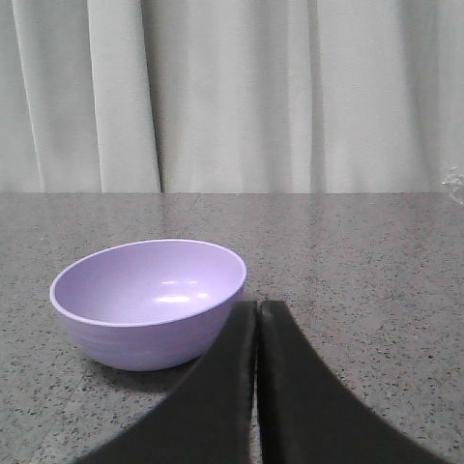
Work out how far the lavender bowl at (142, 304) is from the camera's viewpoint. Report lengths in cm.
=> 37.5
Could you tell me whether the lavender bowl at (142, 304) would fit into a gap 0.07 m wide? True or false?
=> False.
